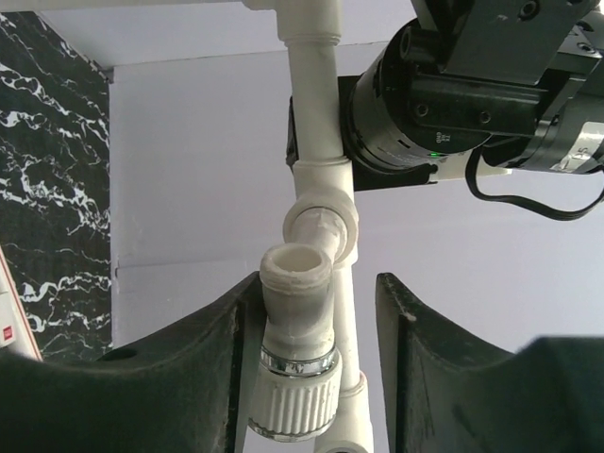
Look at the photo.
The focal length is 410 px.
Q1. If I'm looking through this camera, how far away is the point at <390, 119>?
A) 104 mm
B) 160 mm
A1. B) 160 mm

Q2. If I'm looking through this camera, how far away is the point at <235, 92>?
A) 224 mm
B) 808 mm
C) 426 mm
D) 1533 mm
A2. B) 808 mm

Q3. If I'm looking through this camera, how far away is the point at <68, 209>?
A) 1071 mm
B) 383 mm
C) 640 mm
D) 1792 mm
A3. C) 640 mm

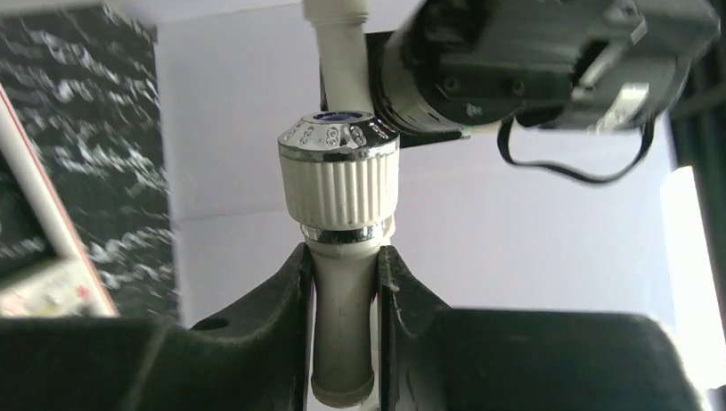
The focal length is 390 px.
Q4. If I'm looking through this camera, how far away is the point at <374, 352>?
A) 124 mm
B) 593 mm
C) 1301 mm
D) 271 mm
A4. A) 124 mm

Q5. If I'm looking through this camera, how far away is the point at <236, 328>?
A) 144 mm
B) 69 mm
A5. B) 69 mm

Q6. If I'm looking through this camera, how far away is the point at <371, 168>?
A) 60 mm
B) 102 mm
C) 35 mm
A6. B) 102 mm

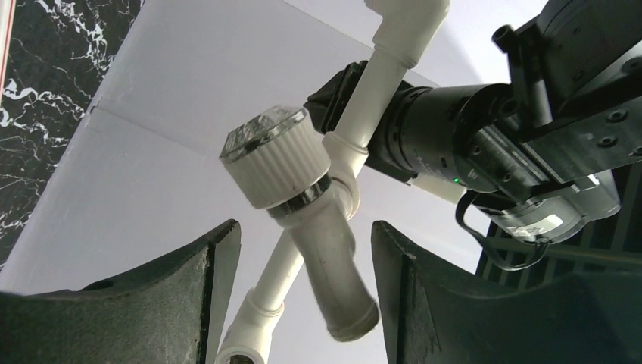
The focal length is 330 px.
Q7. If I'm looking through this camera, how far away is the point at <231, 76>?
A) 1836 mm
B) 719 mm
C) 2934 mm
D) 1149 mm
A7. B) 719 mm

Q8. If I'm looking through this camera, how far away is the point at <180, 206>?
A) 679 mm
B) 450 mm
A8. A) 679 mm

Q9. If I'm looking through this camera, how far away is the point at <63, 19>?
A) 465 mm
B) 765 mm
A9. A) 465 mm

